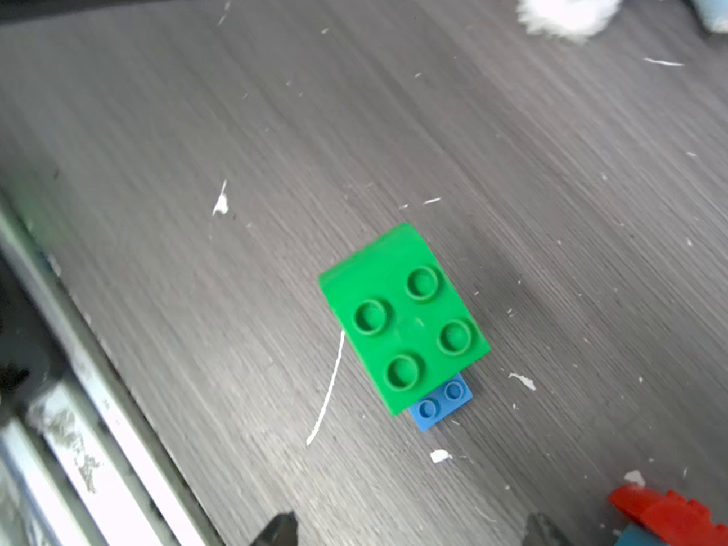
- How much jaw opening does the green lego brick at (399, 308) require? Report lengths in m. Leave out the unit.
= 0.031
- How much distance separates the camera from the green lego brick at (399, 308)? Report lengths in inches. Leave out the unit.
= 4.0
